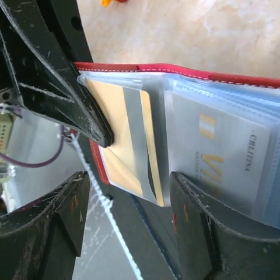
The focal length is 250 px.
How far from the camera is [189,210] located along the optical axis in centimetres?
9.9

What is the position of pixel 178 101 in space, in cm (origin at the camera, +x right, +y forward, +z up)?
(1.9, 12.4, 1.9)

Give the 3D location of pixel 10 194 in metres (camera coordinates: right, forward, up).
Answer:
(-0.416, 0.794, -0.173)

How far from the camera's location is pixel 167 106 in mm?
131

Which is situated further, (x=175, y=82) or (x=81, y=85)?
(x=81, y=85)

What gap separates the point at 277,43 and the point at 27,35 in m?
0.198

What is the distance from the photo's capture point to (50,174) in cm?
55.2

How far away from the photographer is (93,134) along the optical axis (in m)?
0.168

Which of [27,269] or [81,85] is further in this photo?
[81,85]

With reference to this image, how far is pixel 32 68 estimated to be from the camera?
18.0 centimetres

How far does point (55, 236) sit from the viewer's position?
0.280 feet

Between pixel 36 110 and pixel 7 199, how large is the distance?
29.98 inches

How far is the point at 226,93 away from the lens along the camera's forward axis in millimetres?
108

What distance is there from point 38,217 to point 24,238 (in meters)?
0.018

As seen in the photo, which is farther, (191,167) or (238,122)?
(191,167)

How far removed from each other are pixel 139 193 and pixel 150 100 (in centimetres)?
7.6

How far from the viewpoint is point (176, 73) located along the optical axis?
0.124 metres
